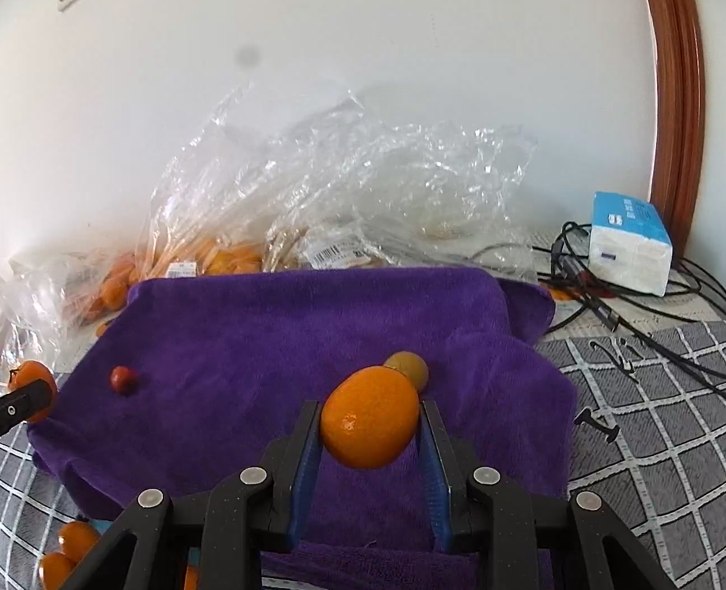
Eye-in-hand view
<question>i need the depth for the purple towel @ x=279, y=333
Tell me briefly.</question>
<answer>The camera is 26.9 cm from the purple towel @ x=279, y=333.</answer>
<question>Looking at this photo, what's the depth of the small red fruit @ x=122, y=379? Tell me briefly.</question>
<answer>It's 22.2 cm away.</answer>
<question>what is distance between the purple towel @ x=279, y=333 and the tissue pack @ x=629, y=244
Tell me briefly.</question>
<answer>Roughly 32.4 cm in a straight line.</answer>
<question>How far off is the tissue pack @ x=629, y=244 from whoever took this picture? Tell me briefly.</question>
<answer>It's about 24.8 cm away.</answer>
<question>How much further from the lens than the spot at pixel x=456, y=282 is the spot at pixel x=573, y=80? Tell me briefly.</question>
<answer>It's 5.5 cm deeper.</answer>
<question>From where this photo was taken, how far away is the spot at pixel x=487, y=371? Tell me briefly.</question>
<answer>Maybe 18.0 cm.</answer>
